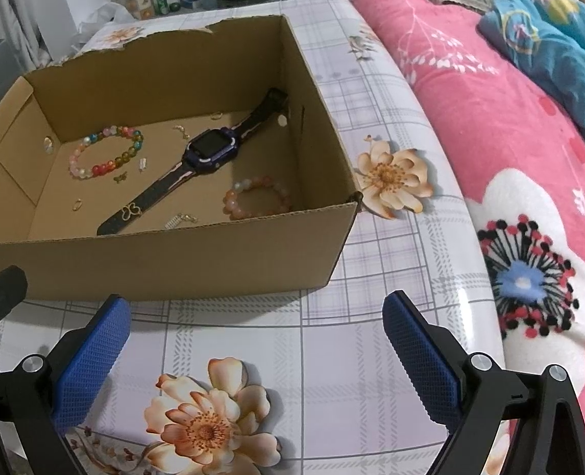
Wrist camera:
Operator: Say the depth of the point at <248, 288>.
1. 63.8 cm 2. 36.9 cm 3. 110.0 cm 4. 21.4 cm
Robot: 4
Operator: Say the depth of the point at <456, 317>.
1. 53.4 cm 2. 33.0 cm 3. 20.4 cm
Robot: 3
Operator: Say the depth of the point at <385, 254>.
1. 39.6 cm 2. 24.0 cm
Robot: 2
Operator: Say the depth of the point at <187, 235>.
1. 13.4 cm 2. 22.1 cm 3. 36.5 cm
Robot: 1
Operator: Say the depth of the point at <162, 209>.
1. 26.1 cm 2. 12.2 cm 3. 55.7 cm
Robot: 1
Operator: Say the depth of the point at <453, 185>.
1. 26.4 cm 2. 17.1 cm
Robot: 1
